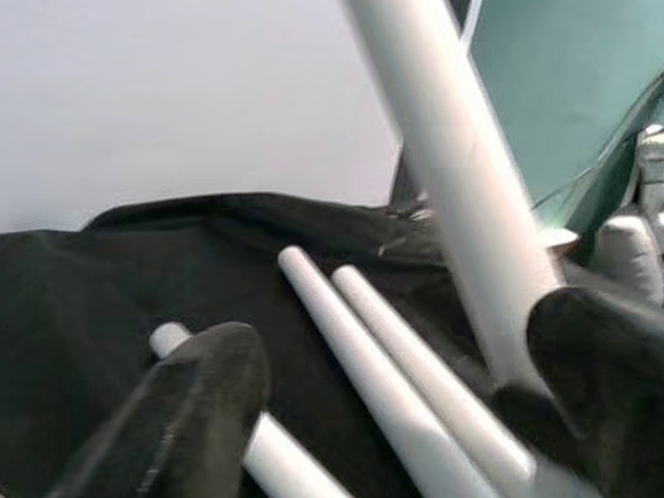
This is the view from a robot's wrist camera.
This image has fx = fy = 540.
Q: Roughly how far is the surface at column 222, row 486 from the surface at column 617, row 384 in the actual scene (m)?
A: approximately 0.058 metres
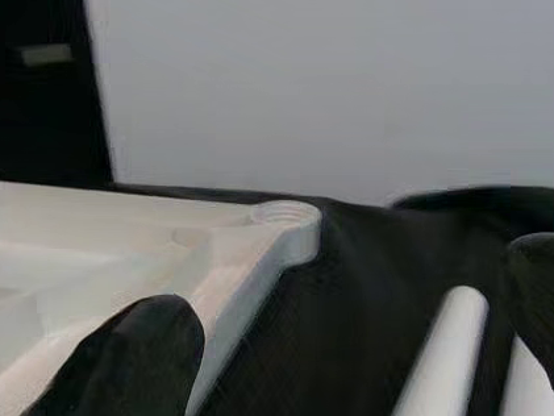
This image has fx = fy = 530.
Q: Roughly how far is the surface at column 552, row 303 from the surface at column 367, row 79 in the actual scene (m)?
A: approximately 0.504 metres
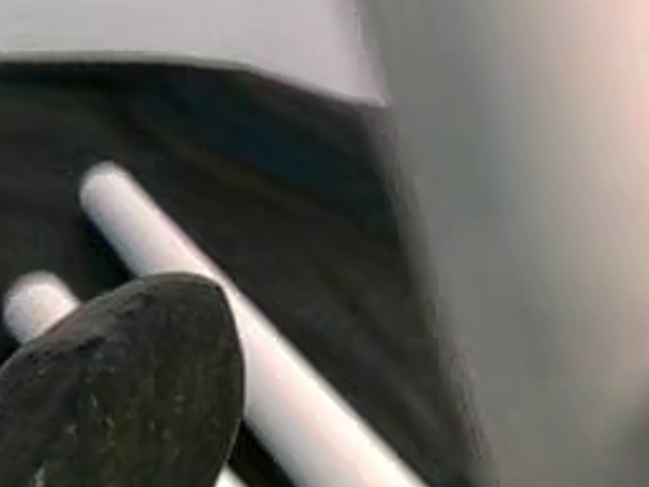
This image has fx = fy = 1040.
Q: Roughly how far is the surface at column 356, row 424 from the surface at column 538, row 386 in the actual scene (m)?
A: approximately 0.242 metres
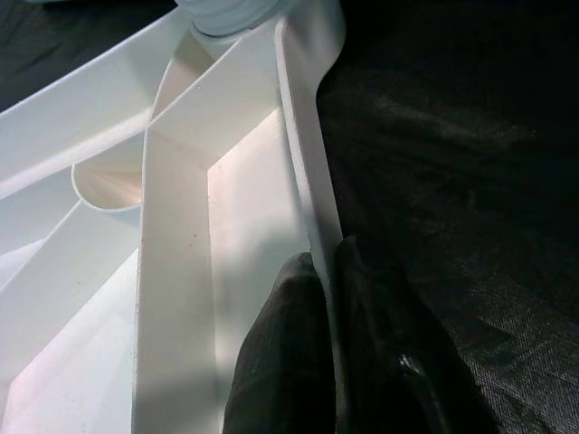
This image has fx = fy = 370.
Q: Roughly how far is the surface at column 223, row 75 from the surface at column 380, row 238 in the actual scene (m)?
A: approximately 0.085 metres
